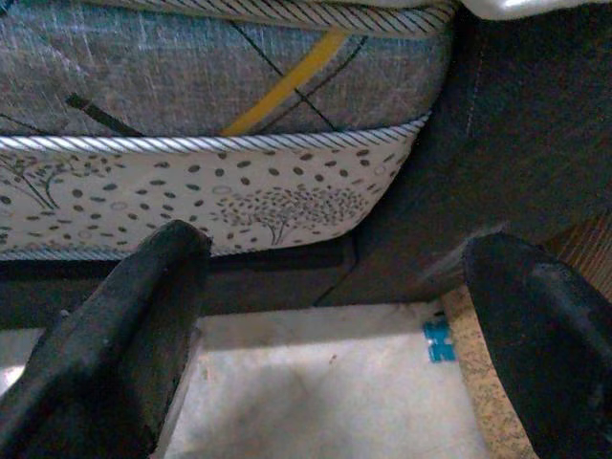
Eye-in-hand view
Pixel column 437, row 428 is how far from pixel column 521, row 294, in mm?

606 millimetres

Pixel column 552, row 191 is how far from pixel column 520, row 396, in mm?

246 millimetres

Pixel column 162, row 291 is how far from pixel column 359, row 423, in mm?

576 millimetres

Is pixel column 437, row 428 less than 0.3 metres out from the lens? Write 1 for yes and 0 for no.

0

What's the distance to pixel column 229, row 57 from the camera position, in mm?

Roughly 172 millimetres from the viewpoint.

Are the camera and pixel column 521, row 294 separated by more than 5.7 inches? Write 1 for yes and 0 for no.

0

